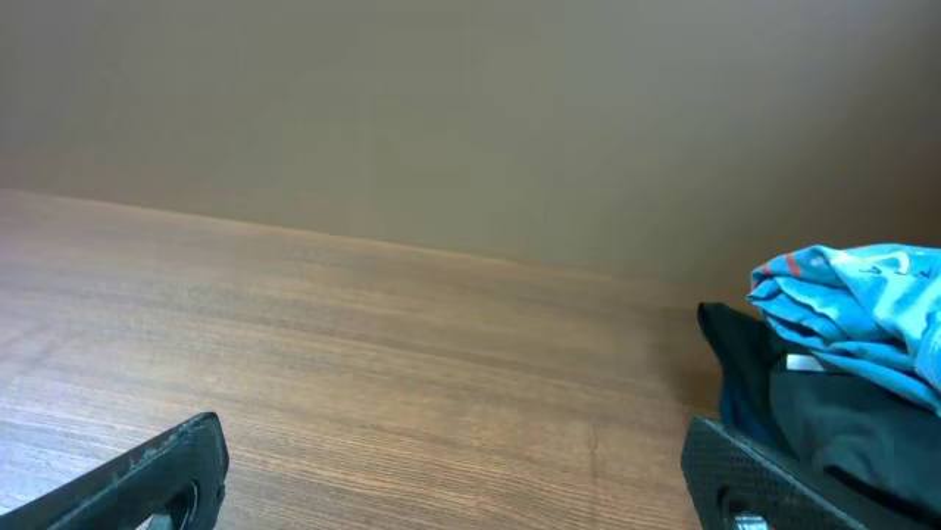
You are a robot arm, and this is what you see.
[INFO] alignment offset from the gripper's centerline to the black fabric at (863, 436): Right: 8.2in, then down: 4.5in.
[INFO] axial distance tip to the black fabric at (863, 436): 4.7in.
